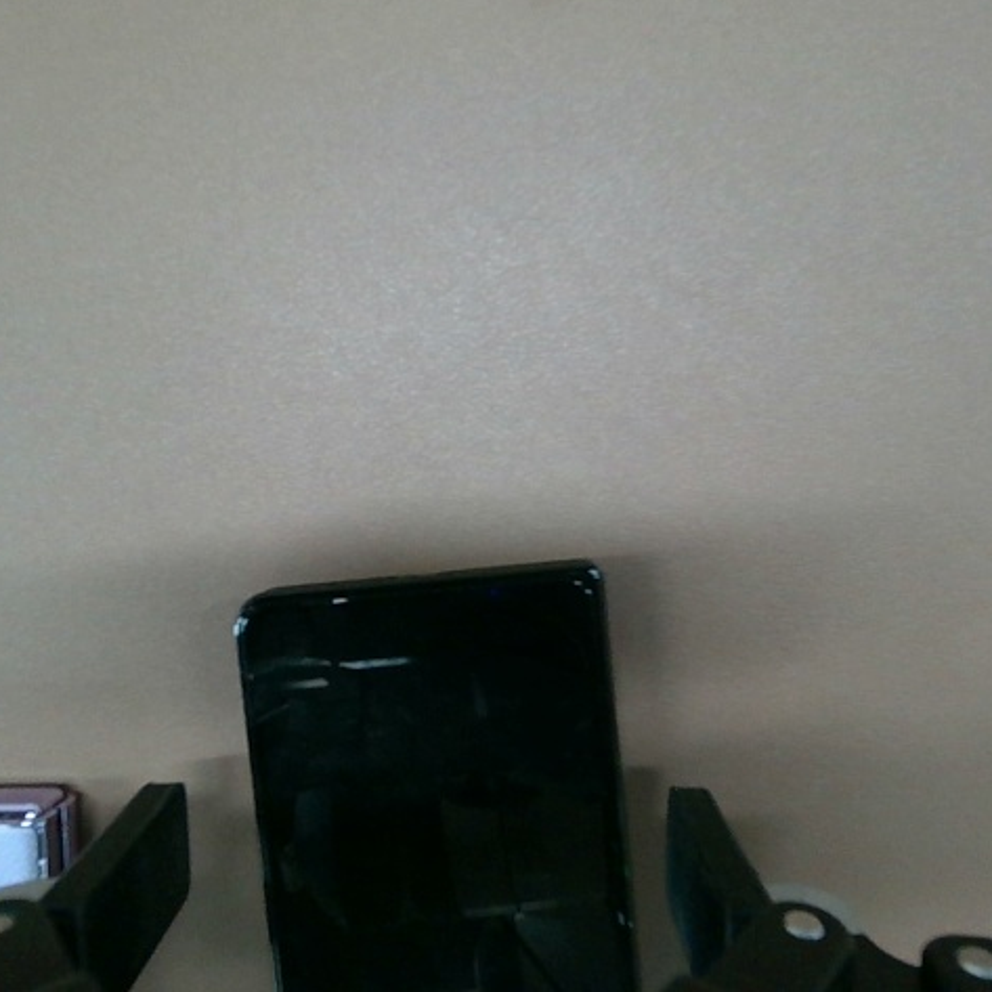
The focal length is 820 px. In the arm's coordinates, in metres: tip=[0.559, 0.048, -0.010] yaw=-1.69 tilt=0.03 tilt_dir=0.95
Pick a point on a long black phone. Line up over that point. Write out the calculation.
Long black phone: at (435, 772)
Spot straight below the gripper: (429, 805)
Error right in the picture: about 0.003 m
Error up in the picture: about 0.016 m
Picture right, in the arm's axes = (cos(yaw), sin(yaw)) = (cos(-1.69), sin(-1.69)) = (-0.119, -0.993)
Picture up, in the arm's axes = (-sin(yaw), cos(yaw)) = (0.993, -0.119)
Move = error right * picture right + error up * picture up = 0.003 * (-0.119, -0.993) + 0.016 * (0.993, -0.119) = (0.016, -0.005) m
Goal = tip + move = (0.559, 0.048) + (0.016, -0.005) = (0.575, 0.043) m
Distance to move = sqrt(0.016^2 + (-0.005)^2) = 0.017 m
Lined up before the move (within 0.02 m)? 0.017 < 0.02, so yes
